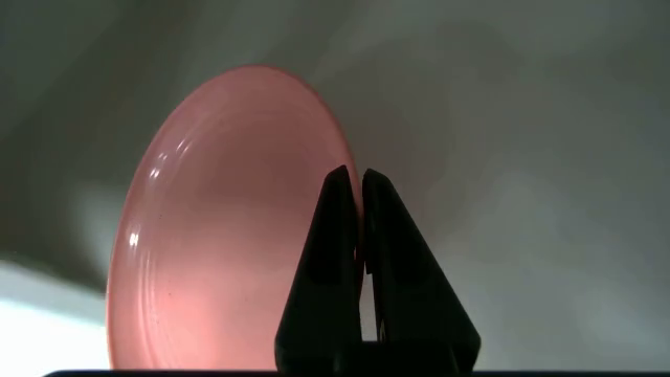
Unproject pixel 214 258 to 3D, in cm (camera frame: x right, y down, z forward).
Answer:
(-6.5, 3.4, 18.2)

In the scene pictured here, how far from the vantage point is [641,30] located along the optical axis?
0.622ft

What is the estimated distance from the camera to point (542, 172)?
17.3cm

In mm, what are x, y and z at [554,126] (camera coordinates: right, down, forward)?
(117, -37, 183)

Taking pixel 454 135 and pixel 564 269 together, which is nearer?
pixel 564 269

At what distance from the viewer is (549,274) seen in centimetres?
15.0

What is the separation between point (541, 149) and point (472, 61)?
77 millimetres

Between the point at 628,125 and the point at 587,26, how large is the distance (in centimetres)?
7.5

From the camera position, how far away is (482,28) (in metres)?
0.230

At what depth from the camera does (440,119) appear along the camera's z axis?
0.201 meters

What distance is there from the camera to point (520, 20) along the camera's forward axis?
0.223m

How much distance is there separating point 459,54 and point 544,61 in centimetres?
5.1

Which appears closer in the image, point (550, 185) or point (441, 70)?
point (550, 185)

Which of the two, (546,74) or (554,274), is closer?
(554,274)

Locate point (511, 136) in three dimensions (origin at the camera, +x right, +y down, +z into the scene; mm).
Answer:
(97, -32, 189)

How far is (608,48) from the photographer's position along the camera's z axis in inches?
7.54

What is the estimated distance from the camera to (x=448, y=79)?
0.715ft

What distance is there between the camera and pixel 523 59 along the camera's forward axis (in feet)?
0.685

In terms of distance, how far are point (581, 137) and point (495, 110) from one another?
0.046 metres

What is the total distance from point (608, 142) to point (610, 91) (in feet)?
0.110

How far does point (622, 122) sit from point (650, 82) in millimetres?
28
